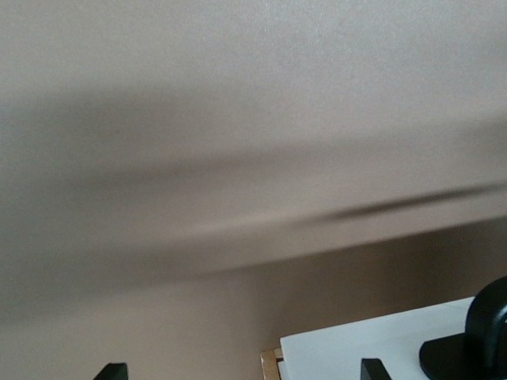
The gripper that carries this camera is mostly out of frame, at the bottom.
In tool terms, how much left/right and up/down until the tool tip points at the handle? -> 0.107 metres right, 0.031 metres up.
